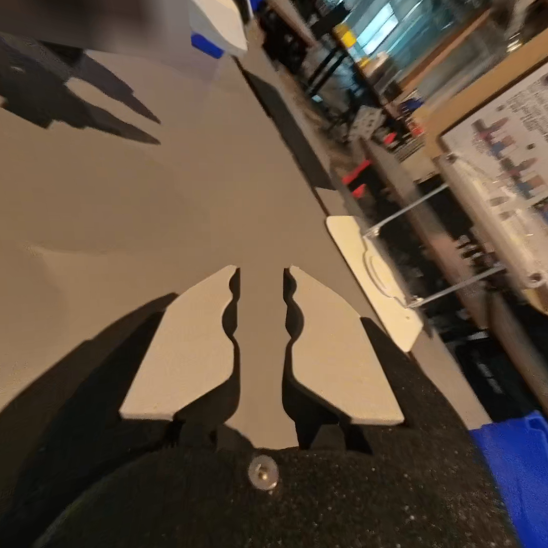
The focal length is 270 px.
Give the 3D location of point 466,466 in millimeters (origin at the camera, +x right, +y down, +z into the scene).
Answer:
(38, 39, 54)

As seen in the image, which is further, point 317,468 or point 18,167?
point 18,167

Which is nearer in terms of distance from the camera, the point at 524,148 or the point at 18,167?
the point at 18,167

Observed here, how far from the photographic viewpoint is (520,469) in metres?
0.224

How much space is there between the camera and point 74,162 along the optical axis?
0.174 m

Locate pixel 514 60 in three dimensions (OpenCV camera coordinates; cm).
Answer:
(30.7, -27.3, 37.3)

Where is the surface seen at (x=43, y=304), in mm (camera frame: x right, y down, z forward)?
(-115, 16, 125)

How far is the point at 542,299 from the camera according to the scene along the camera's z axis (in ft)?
1.214

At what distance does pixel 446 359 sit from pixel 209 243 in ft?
1.576

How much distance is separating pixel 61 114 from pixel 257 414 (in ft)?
0.823

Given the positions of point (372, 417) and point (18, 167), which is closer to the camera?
point (372, 417)

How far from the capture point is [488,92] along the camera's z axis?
384mm

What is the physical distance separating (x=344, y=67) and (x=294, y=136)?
601.8 cm

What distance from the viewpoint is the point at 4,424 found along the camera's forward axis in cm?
9.7

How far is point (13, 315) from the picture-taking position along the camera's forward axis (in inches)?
4.54

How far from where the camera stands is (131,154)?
0.211m

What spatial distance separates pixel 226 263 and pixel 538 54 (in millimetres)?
474

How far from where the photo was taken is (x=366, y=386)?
0.068m

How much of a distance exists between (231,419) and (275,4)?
244.8 centimetres

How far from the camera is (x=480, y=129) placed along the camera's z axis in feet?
1.271

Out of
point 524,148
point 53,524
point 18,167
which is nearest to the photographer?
point 53,524

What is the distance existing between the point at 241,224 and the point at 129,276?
0.130m

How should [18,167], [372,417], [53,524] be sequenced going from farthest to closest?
1. [18,167]
2. [372,417]
3. [53,524]
